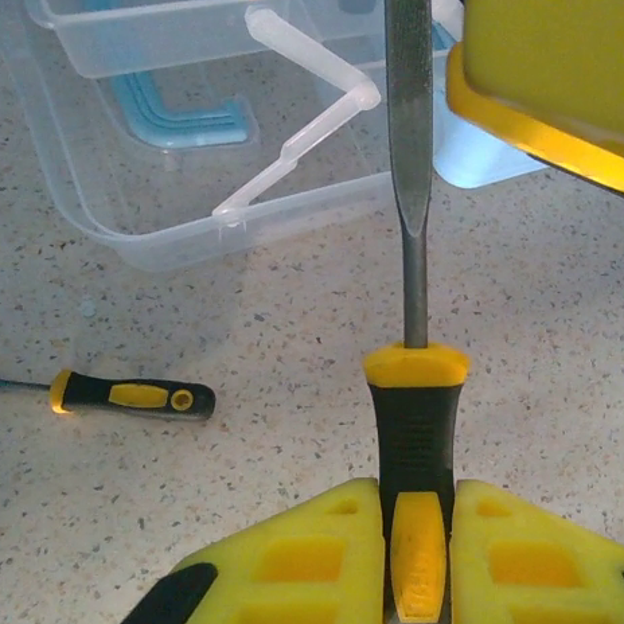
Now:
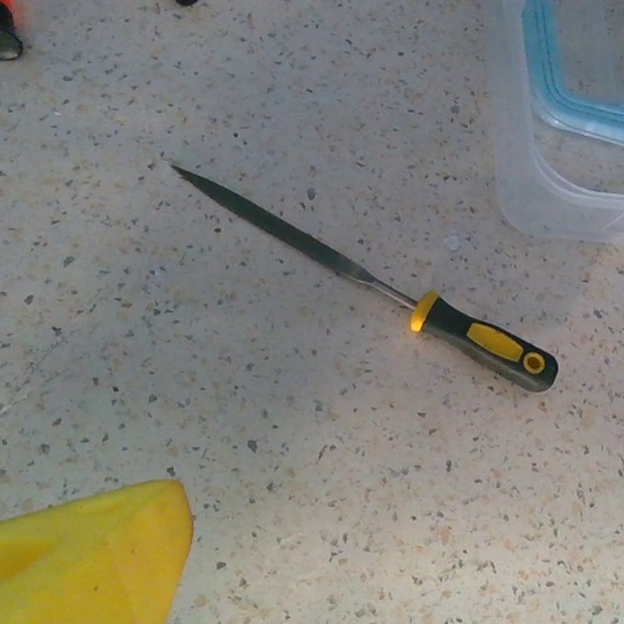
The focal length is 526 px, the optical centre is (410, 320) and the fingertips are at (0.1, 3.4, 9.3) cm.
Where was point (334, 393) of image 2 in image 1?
out of view
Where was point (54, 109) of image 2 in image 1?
out of view
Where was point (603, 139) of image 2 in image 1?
[218, 146]
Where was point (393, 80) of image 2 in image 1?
out of view
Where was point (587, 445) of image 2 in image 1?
[278, 445]
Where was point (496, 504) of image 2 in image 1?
[200, 537]
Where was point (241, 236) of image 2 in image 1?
out of view
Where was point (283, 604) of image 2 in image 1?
out of view
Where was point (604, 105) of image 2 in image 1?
[209, 112]
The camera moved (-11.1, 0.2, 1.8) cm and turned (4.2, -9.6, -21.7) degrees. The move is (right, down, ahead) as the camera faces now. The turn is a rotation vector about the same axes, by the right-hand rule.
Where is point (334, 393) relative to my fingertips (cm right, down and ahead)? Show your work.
Match in image 1: out of view, so can't triangulate
Estimated depth ≈ 19.9 cm
Right of the camera = (x − centre x) × depth / focal length = (334 − 410) × 19.9 / 526 = -2.9 cm
Down from the camera = (y − centre y) × depth / focal length = (393 − 320) × 19.9 / 526 = 2.8 cm
From the fingertips = (right, down, depth) − fingertips = (-2.9, 2.8, 19.9) − (0.1, 3.4, 9.3) = (-3.0, -0.6, 10.6) cm
Is that point where the fingertips would close? no
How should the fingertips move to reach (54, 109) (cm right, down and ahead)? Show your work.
Match in image 1: out of view, so can't triangulate
Estimated depth ≈ 20.8 cm
Right of the camera ≈ -14.3 cm
Down from the camera ≈ -8.5 cm
From the fingertips = (right, down, depth) − fingertips = (-14.3, -8.5, 20.8) − (0.1, 3.4, 9.3) = (-14.4, -11.9, 11.5) cm
Is that point where the fingertips would close? no
